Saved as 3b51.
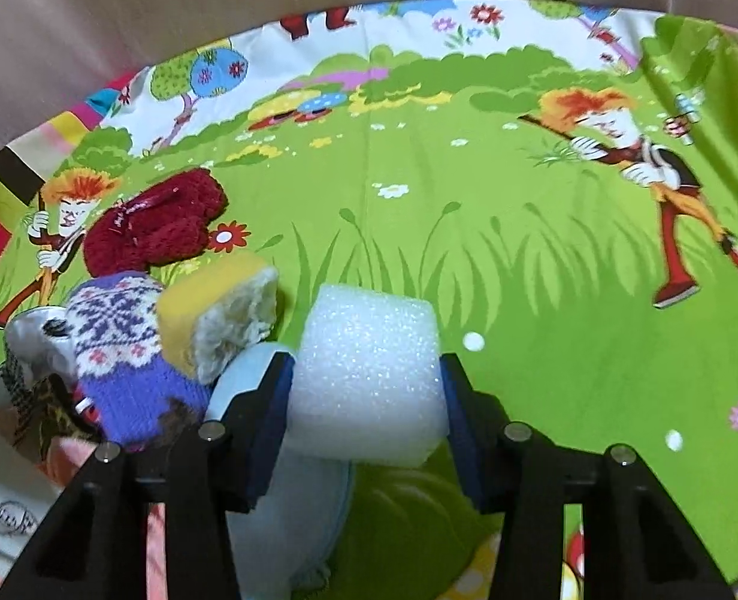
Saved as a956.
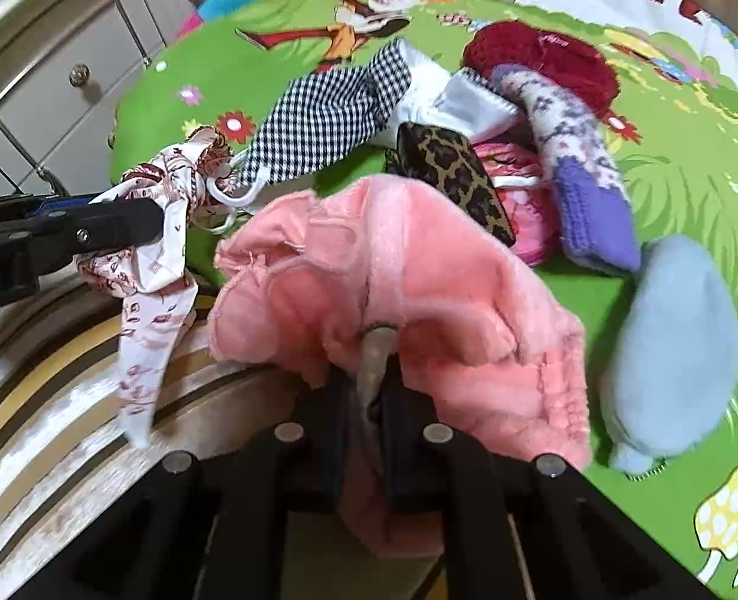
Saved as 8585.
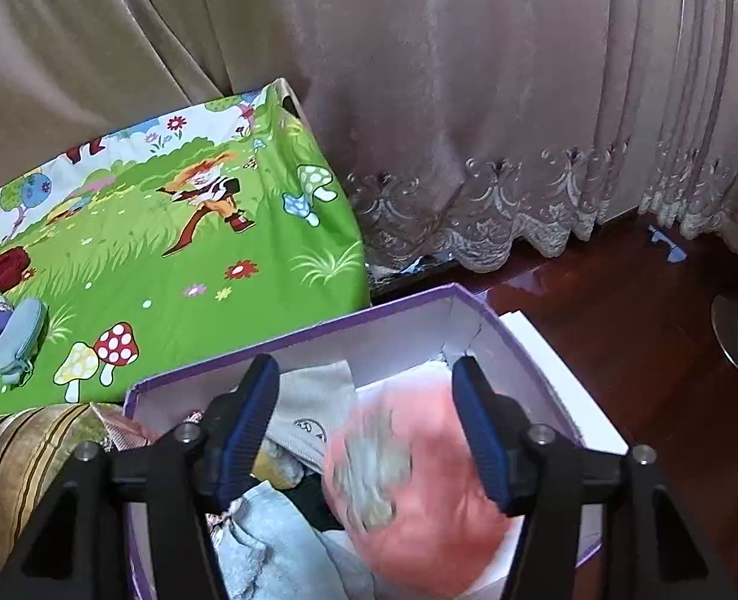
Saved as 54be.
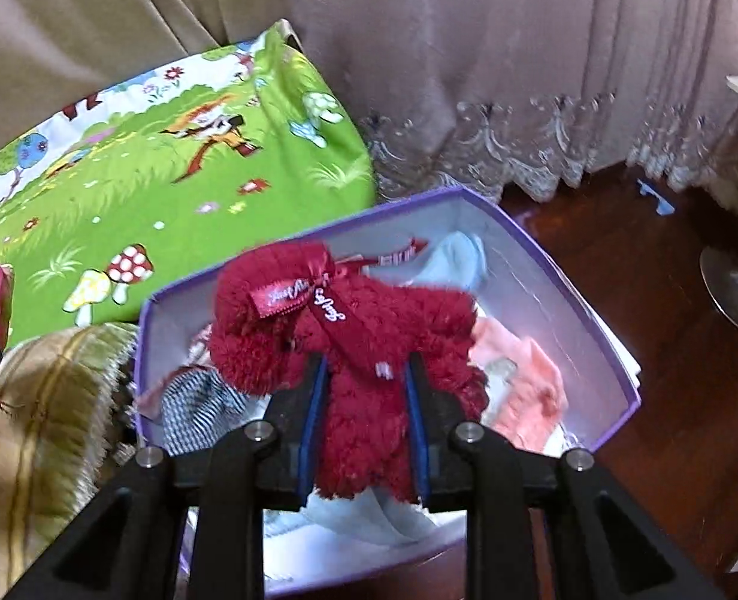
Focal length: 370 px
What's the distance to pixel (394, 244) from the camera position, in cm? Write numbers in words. thirty-four centimetres
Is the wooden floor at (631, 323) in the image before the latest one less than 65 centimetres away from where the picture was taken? no
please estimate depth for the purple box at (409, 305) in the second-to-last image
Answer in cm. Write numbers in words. thirty centimetres
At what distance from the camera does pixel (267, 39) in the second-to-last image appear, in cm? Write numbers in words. fifty-five centimetres
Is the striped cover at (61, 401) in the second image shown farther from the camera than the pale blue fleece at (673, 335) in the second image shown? no
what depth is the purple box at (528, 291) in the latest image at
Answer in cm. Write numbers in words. twenty-nine centimetres
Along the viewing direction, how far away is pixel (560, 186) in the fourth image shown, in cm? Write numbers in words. one hundred twenty-three centimetres
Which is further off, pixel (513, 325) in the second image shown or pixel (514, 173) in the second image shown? pixel (514, 173) in the second image shown
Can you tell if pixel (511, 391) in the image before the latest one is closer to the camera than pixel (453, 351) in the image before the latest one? yes
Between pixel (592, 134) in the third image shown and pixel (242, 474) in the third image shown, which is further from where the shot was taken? pixel (592, 134) in the third image shown
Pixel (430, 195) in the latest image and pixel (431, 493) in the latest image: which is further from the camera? pixel (430, 195) in the latest image
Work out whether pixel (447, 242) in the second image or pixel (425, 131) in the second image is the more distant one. pixel (425, 131) in the second image
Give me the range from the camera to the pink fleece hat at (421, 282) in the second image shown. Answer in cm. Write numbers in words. twelve centimetres
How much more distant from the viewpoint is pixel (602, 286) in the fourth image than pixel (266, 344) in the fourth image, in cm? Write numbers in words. eighty-seven centimetres
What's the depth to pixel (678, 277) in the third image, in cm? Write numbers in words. one hundred eight centimetres
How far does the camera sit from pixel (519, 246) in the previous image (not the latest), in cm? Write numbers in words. one hundred eighteen centimetres
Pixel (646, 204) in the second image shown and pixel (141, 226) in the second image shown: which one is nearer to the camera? pixel (141, 226) in the second image shown
